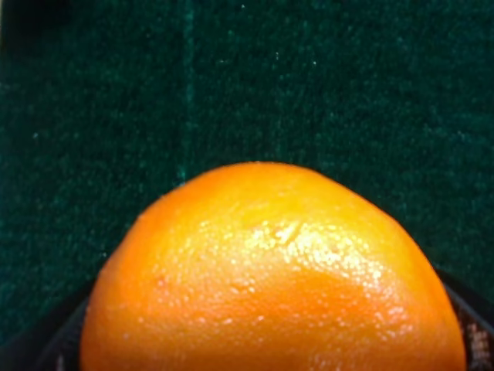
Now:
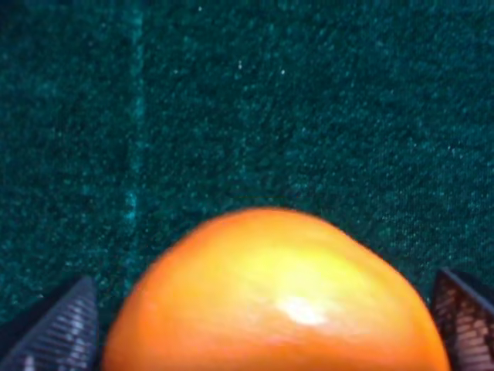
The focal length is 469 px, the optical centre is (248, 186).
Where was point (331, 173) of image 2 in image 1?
[355, 153]
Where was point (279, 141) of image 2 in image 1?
[310, 124]
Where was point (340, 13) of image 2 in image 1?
[365, 12]
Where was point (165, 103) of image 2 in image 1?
[212, 89]
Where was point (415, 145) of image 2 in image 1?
[430, 130]
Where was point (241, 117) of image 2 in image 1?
[278, 102]
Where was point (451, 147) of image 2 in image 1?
[461, 132]
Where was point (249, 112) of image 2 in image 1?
[284, 98]
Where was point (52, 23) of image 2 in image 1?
[115, 17]
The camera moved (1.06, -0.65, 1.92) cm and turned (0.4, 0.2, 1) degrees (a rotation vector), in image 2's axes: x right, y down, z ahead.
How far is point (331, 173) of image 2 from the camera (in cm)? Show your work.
Match in image 1: (355, 153)
Lens distortion: small
With the camera's turn undone = (355, 153) rotated by (-0.4, -0.2, -1) degrees = (353, 154)
Shift in x = 353 − 331 = 22 px
Pixels from centre = 353 − 248 = 105 px
Depth = (focal length × move right − pixels from centre × move ahead) / shift = (469 × 1.06 − 105 × 1.92) / 22 = (497.14 − 201.6) / 22 = 295.54 / 22 = 13.4 cm
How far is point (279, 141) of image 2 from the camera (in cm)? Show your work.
Match in image 1: (310, 124)
Lens distortion: small
With the camera's turn undone = (310, 124) rotated by (-0.4, -0.2, -1) degrees = (307, 126)
Shift in x = 307 − 279 = 28 px
Pixels from centre = 307 − 248 = 59 px
Depth = (focal length × move right − pixels from centre × move ahead) / shift = (469 × 1.06 − 59 × 1.92) / 28 = (497.14 − 113.28) / 28 = 383.86 / 28 = 13.7 cm
